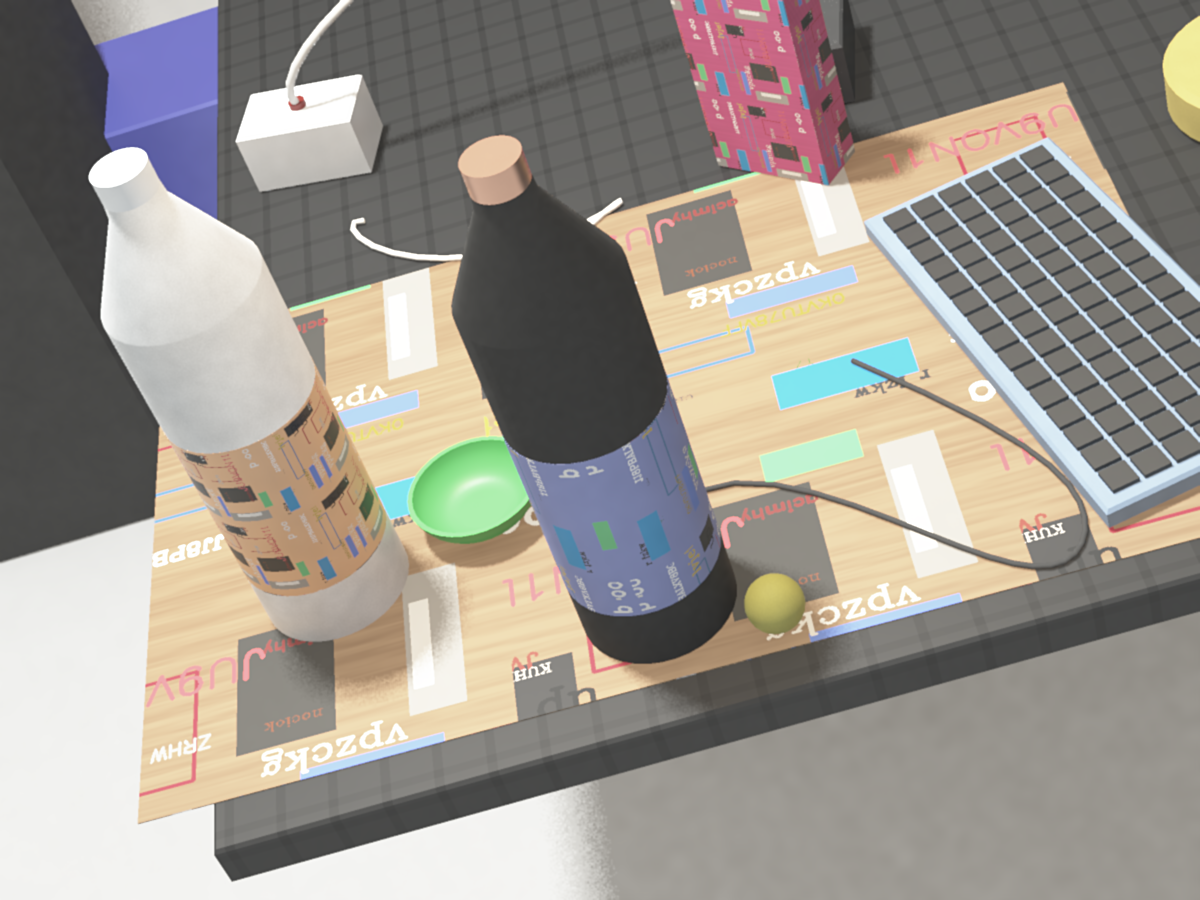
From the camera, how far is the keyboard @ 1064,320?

1.24 metres

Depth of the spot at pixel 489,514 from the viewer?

1.27 metres

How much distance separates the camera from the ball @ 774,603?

1.13 metres

